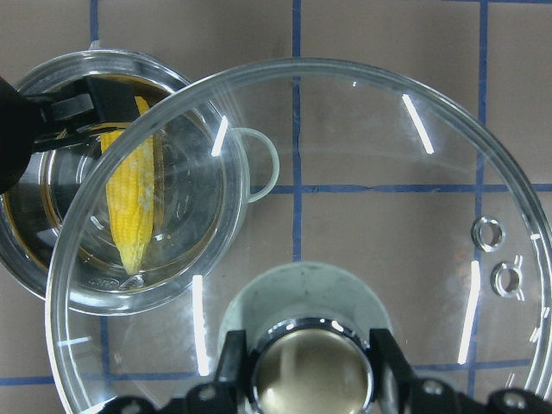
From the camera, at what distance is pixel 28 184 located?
15.70 inches

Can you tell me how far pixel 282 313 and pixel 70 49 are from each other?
0.468m

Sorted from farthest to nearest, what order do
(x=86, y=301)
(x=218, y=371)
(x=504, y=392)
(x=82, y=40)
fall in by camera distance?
1. (x=82, y=40)
2. (x=86, y=301)
3. (x=218, y=371)
4. (x=504, y=392)

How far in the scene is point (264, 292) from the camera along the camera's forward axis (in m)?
0.158

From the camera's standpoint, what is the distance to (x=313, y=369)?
134mm

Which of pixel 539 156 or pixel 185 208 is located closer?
pixel 185 208

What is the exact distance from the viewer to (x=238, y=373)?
0.125 metres

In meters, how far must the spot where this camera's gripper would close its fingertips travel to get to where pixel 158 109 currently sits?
0.126

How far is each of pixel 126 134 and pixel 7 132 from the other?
0.063 meters

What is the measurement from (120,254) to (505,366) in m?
0.509

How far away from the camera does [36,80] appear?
352 millimetres

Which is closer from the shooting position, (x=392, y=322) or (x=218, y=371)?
(x=218, y=371)

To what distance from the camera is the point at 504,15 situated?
1.639ft

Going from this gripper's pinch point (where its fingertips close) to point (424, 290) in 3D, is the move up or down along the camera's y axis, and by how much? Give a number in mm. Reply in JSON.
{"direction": "down", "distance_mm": 50}

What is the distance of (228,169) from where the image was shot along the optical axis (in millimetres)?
383

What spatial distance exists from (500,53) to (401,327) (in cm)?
37.1

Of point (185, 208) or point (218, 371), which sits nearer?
point (218, 371)

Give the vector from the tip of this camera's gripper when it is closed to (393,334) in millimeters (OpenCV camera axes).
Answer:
(139, 108, 362)

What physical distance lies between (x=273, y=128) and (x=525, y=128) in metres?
0.324

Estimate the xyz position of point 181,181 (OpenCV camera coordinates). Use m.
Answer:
(-0.089, -0.024, 0.370)

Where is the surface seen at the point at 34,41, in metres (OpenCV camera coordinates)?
(-0.289, -0.196, 0.472)

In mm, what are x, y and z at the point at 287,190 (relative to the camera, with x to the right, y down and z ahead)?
(12, -21, 501)

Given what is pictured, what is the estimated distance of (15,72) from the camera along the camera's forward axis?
0.473 metres

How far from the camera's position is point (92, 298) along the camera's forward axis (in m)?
0.362

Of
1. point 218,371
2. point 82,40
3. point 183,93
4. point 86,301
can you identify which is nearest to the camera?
point 218,371

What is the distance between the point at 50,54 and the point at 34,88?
0.152 meters

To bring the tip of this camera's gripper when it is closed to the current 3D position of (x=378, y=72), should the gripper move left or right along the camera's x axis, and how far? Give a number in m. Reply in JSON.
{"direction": "right", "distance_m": 0.033}
